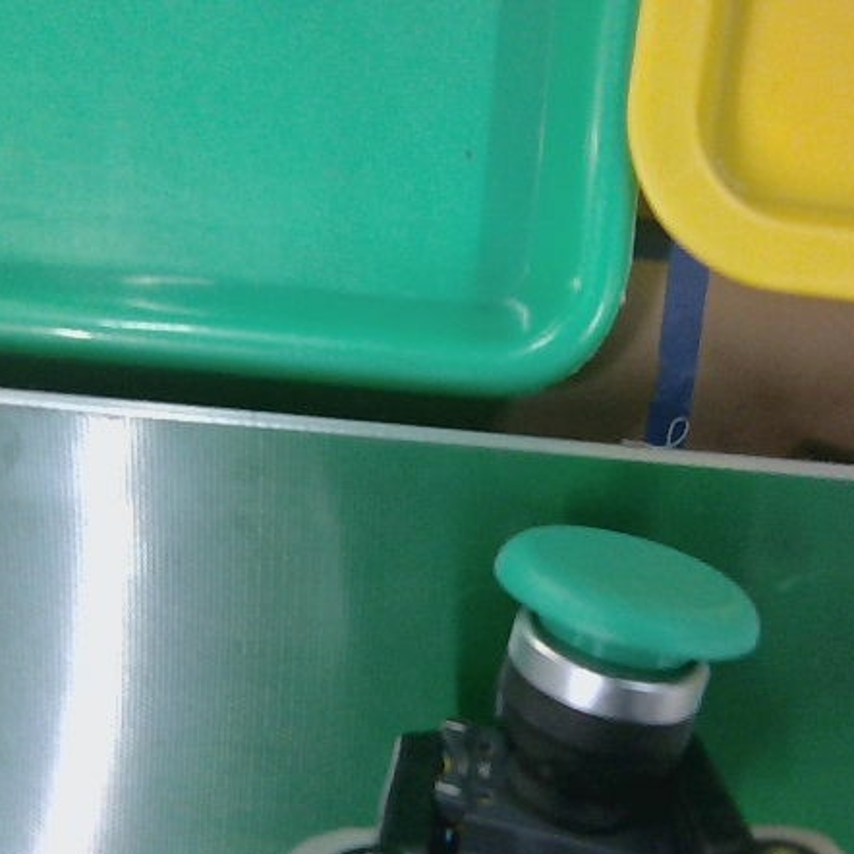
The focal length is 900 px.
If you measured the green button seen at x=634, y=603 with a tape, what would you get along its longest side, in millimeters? approximately 40 millimeters
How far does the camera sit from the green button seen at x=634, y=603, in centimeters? approximately 12.9 centimeters
